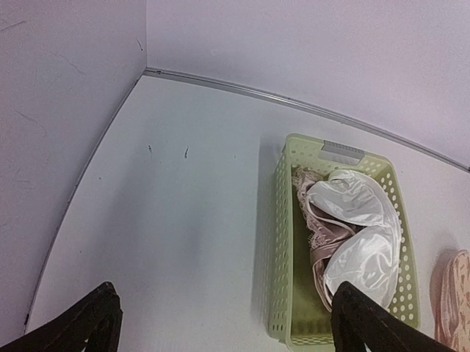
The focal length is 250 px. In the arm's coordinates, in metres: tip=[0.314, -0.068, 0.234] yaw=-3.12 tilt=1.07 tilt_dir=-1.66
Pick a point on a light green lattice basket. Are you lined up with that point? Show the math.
Light green lattice basket: at (299, 318)
Where the gripper would land if lowered straight down: (191, 317)
Gap right in the image ≈ 0.144 m
Gap up in the image ≈ -0.004 m
Image right, in the arm's axes = (cos(yaw), sin(yaw)) = (cos(-3.12), sin(-3.12)) = (-1.000, -0.022)
Image up, in the arm's axes = (-sin(yaw), cos(yaw)) = (0.022, -1.000)
Move = gap right × image right + gap up × image up = 0.144 × (-1.000, -0.022) + (-0.004) × (0.022, -1.000) = (-0.144, 0.001) m
Goal = tip + move = (0.314, -0.068) + (-0.144, 0.001) = (0.170, -0.067) m
Distance to move = √((-0.144)² + 0.001²) = 0.144 m
Lined up (within 0.02 m)? 0.144 ≥ 0.02, so no
